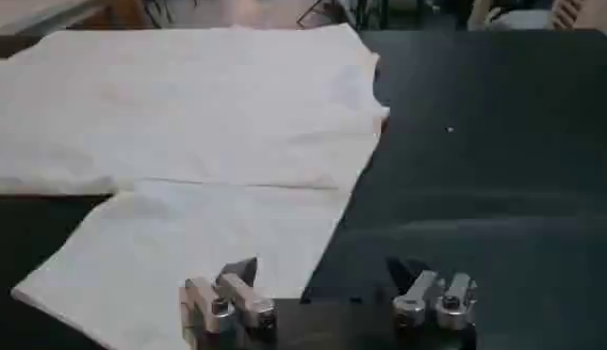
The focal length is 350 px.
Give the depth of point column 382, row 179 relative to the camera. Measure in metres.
0.311 metres

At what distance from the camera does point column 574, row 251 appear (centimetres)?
24.6 centimetres

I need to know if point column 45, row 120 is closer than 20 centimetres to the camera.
no

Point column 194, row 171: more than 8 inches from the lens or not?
yes

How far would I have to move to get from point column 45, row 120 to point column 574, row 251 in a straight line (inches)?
20.9 inches

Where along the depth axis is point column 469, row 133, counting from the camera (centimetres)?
36.4 centimetres

